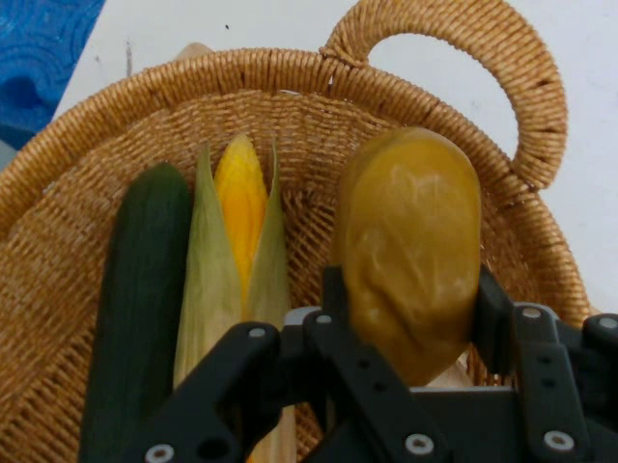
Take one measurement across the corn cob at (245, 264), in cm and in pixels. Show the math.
True span ≈ 4.3 cm
Edges: (188, 257), (286, 269)
Span in the image = √((286 − 188)² + (269 − 257)²) = 99 px
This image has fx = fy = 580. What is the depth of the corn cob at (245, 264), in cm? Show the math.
Depth = focal length × true span / span in the image = 580 × 4.3 / 99 = 25.2 cm
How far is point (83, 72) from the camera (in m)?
0.353
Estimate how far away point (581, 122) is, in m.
0.326
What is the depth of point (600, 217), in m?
0.309
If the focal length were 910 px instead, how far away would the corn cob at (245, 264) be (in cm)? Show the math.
Depth = focal length × true span / span in the image = 910 × 4.3 / 99 = 39.5 cm
